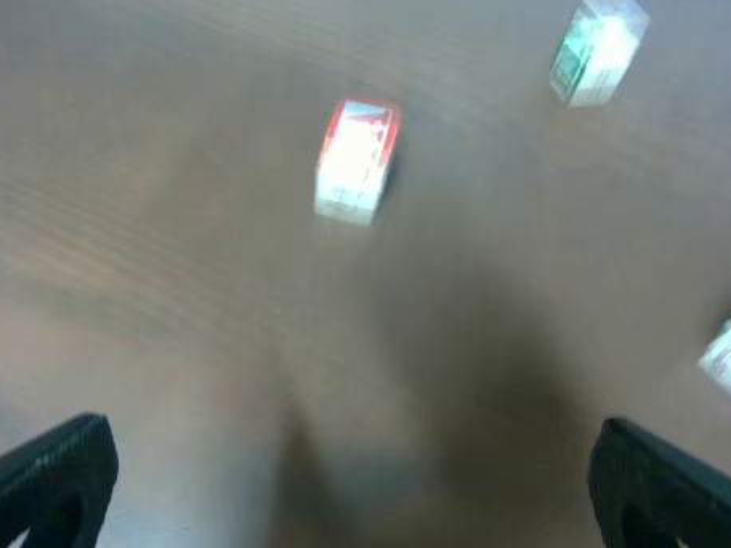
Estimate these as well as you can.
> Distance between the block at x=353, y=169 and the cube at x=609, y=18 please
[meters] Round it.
About 0.19 meters.
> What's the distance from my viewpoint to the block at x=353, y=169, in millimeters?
About 234 millimeters.
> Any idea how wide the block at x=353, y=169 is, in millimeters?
About 32 millimeters.
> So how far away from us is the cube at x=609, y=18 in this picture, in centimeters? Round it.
About 30 centimeters.
